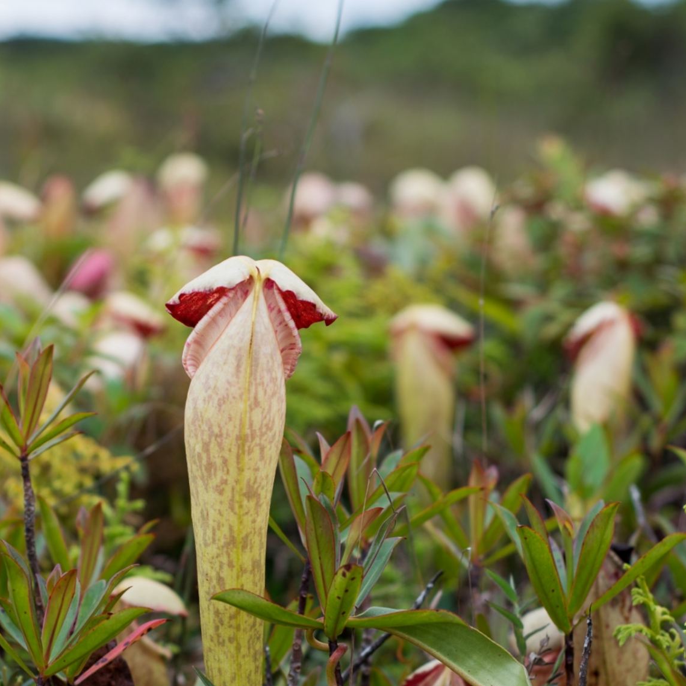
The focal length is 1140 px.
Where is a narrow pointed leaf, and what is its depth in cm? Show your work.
Position in the image: (267, 609)
Edges: (216, 594), (321, 628)
Apparent size = √((321 - 216)² + (628 - 594)²) = 110 px
Actual size ≈ 3.2 cm
Distance = focal length × actual size / apparent size = 1140 × 3.2 / 110 = 33.2 cm
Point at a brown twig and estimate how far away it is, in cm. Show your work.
Position in the image: (29, 536)
Edges: (24, 455), (40, 622)
Apparent size = √((40 - 24)² + (622 - 455)²) = 168 px
Actual size ≈ 5.4 cm
Distance = focal length × actual size / apparent size = 1140 × 5.4 / 168 = 36.6 cm
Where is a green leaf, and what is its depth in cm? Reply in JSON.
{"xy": [493, 674], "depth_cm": 32.6}
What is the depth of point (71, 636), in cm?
33.8
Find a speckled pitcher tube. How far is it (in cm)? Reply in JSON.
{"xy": [236, 445], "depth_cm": 34.2}
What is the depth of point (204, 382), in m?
0.34
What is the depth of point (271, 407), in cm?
34.5
